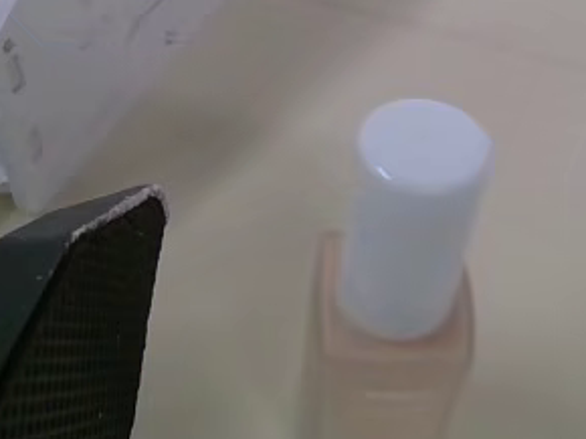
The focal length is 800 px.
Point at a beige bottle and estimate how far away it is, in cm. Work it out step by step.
Location: (391, 330)
Endpoints: (313, 284), (472, 302)
Apparent size = √((472 − 313)² + (302 − 284)²) = 160 px
True size ≈ 3.3 cm
Distance from the camera = focal length × true size / apparent size = 800 × 3.3 / 160 = 16.5 cm
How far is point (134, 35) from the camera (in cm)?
27.2
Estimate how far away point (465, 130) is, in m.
0.139
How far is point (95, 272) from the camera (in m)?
0.077
